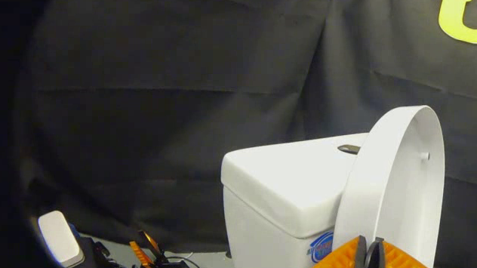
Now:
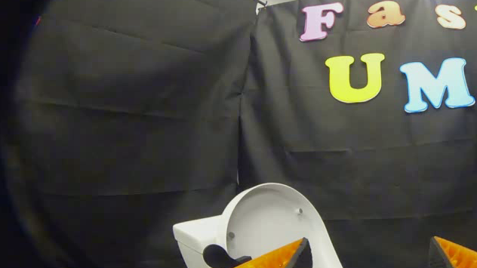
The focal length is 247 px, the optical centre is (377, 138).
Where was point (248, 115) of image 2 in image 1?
[335, 21]
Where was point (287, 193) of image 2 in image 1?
[423, 131]
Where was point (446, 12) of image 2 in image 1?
out of view
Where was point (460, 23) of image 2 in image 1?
out of view
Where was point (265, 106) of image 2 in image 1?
[359, 19]
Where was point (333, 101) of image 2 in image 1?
[440, 32]
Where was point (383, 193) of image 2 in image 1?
[465, 151]
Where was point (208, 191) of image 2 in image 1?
[263, 97]
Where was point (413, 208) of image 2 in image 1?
out of view
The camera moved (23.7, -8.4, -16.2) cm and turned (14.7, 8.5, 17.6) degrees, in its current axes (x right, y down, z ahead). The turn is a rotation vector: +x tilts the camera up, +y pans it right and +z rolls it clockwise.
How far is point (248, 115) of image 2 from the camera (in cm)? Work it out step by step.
In image 1: (335, 21)
Lens distortion: too large to triangulate
Depth by eye ≈ 123.5 cm
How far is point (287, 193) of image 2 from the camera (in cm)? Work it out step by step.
In image 1: (423, 131)
Lens distortion: too large to triangulate
Depth by eye ≈ 54.4 cm
